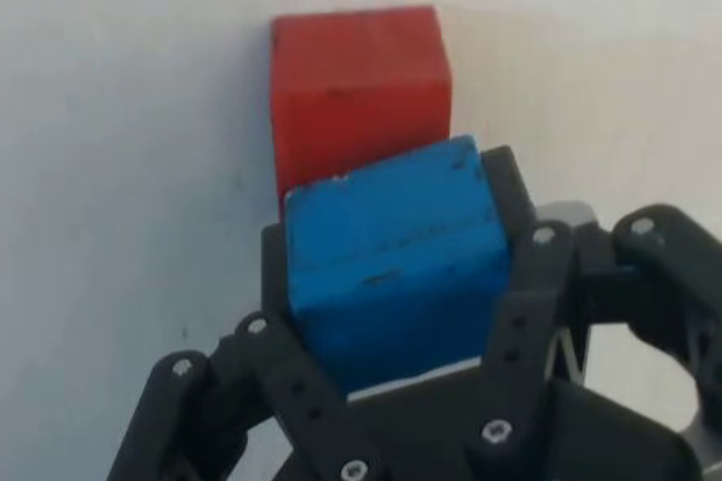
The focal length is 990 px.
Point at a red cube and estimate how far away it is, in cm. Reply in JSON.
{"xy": [358, 81], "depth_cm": 26.7}
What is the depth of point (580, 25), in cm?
30.2
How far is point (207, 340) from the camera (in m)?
0.382
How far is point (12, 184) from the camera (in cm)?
33.9
